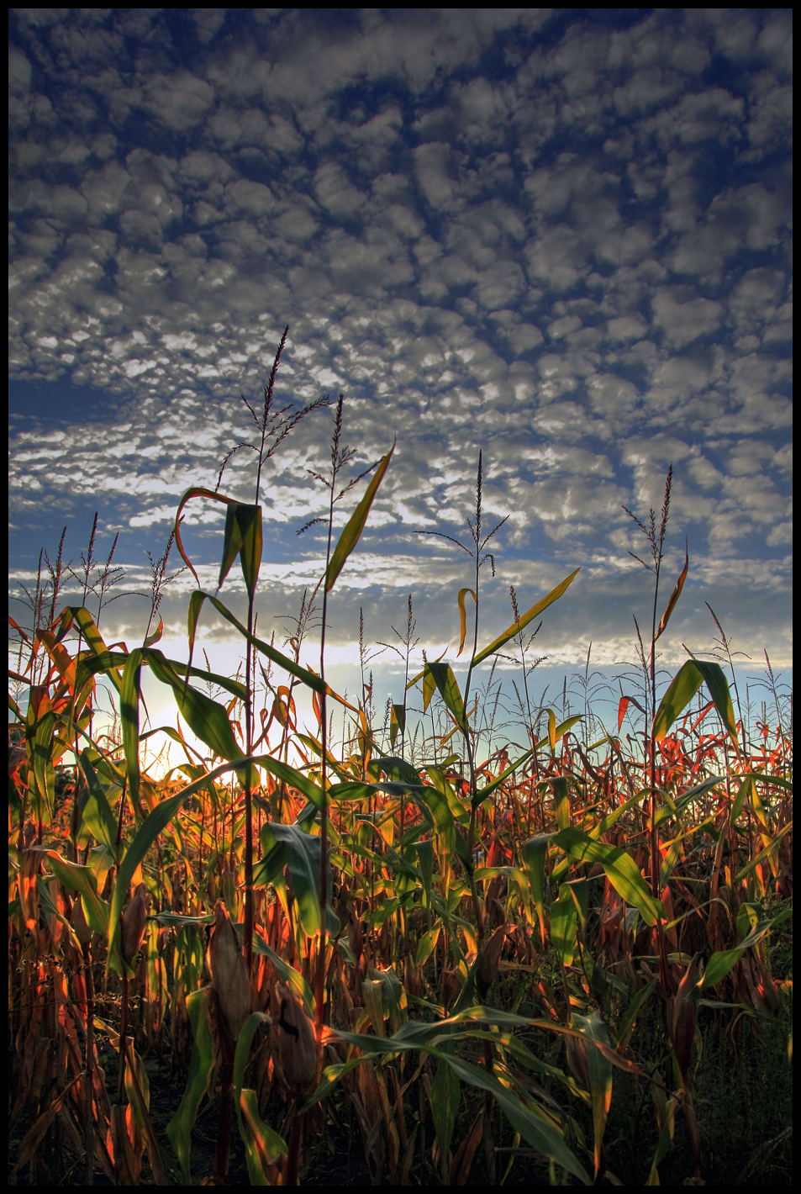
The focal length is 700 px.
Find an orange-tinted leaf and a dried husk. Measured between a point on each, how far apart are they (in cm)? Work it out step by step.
Orange-tinted leaf: pixel (355, 525), depth ≈ 131.9 cm
Dried husk: pixel (228, 971), depth ≈ 131.1 cm
Gap in the image plane ≈ 87.0 cm
Depth gap = 131.9 - 131.1 = 0.8 cm
Distance = √(gap in the image plane² + depth gap²) = √(87.0² + 0.8²) = 87.0 cm
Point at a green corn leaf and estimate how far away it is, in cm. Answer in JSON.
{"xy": [131, 722], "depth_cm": 131.7}
